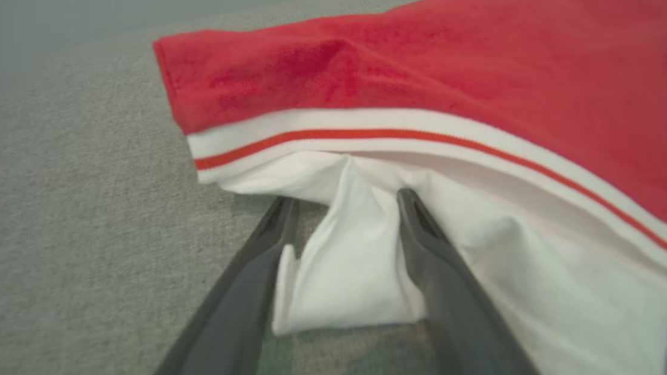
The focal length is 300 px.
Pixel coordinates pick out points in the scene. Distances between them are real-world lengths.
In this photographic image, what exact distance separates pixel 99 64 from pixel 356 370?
0.226 meters

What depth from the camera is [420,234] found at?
8.3 centimetres

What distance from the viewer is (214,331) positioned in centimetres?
6.1

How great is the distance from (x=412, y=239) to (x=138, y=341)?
3.41 inches

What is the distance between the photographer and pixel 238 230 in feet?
0.336

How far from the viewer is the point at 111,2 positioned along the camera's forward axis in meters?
0.382

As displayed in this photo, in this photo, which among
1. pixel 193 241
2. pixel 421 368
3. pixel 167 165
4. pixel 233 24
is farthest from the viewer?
pixel 233 24

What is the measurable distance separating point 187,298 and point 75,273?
0.045m

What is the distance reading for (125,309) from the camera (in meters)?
0.092

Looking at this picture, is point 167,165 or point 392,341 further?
point 167,165

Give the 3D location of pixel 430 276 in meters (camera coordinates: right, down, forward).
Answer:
(0.025, 0.023, 0.076)

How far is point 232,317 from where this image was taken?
0.064m

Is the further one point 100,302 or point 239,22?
point 239,22

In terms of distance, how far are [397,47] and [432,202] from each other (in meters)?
0.073

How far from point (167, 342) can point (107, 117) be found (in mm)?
120

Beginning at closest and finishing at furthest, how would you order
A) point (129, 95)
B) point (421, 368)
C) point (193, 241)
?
point (421, 368)
point (193, 241)
point (129, 95)

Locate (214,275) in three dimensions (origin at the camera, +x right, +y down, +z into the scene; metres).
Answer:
(-0.038, 0.028, 0.095)

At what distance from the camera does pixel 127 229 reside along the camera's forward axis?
107 mm

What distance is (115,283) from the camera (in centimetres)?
9.7

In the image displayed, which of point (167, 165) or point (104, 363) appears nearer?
point (104, 363)

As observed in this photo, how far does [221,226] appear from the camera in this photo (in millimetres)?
104

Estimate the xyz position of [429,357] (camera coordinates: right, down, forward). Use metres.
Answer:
(0.026, 0.046, 0.078)

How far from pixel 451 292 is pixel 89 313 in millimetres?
110
